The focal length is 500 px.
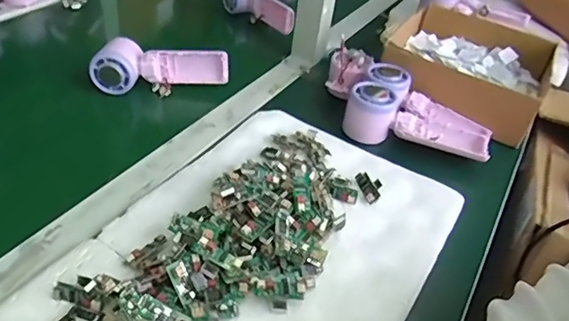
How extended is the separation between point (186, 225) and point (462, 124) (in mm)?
376

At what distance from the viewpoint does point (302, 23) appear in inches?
27.90

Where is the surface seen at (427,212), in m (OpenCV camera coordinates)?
(0.140, 0.051, 0.495)

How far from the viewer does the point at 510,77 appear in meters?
0.684

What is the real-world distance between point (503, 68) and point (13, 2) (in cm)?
74.0

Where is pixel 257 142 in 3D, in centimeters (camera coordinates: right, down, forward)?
(-3.0, -2.0, 54.9)

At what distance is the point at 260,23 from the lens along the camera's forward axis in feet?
2.682

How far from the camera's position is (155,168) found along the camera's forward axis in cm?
51.3

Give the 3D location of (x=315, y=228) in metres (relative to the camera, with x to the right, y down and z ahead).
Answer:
(0.026, 0.058, 0.427)

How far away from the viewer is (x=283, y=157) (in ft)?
1.666

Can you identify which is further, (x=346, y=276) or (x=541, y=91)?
(x=541, y=91)

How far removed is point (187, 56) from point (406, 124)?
0.913 ft

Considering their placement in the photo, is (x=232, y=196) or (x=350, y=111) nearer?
(x=232, y=196)

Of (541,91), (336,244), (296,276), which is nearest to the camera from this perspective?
(296,276)

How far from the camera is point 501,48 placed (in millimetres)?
721

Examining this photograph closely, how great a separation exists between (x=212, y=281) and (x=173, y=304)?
3.3cm

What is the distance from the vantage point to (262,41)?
2.661ft

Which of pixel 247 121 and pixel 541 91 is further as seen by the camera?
pixel 541 91

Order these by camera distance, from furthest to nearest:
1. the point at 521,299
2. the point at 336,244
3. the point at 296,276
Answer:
the point at 336,244, the point at 296,276, the point at 521,299

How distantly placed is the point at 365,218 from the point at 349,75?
22.6cm

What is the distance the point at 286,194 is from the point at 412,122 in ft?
0.717

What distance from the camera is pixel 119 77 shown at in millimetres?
595

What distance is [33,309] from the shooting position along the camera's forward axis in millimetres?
357
